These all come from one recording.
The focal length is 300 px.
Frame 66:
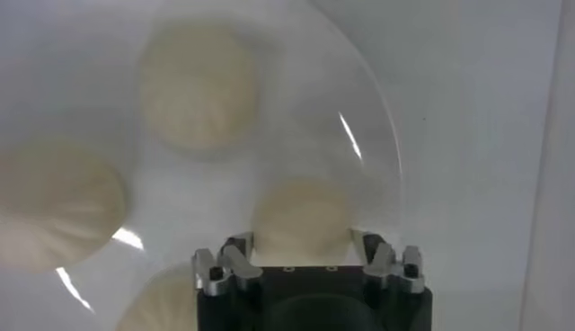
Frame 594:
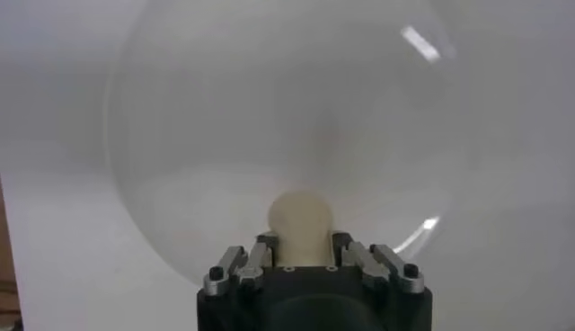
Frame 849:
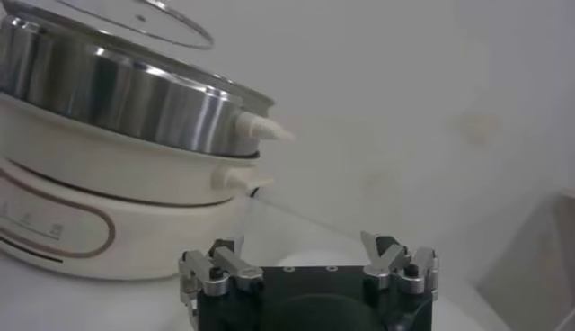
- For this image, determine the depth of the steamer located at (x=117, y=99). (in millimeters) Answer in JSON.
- {"result_mm": 240}
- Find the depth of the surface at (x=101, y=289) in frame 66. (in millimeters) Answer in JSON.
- {"result_mm": 210}
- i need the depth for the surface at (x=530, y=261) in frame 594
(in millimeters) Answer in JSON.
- {"result_mm": 337}
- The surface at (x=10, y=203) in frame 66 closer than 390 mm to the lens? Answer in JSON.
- {"result": true}
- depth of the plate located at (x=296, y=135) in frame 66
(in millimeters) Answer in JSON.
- {"result_mm": 229}
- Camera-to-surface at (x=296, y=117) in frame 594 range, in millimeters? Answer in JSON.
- {"result_mm": 270}
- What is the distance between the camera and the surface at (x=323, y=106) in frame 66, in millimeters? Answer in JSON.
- {"result_mm": 232}
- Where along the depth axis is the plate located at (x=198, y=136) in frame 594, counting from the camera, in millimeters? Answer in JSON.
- {"result_mm": 258}
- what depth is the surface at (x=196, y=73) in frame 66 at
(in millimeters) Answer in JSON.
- {"result_mm": 194}
